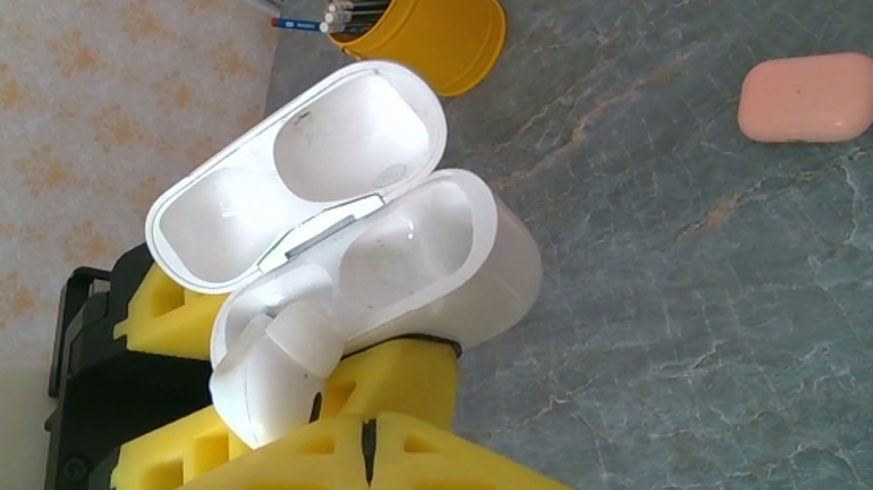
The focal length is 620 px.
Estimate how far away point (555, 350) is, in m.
0.401
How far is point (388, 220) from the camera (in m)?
0.101
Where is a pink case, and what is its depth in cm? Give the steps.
Position in the image: (808, 97)
Edges: (804, 57), (804, 141)
Size in the image = 141 - 57 = 84 px
Physical size ~ 4.3 cm
Distance from the camera = focal length * physical size / size in the image = 620 * 4.3 / 84 = 31.7 cm
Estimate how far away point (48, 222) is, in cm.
68.3
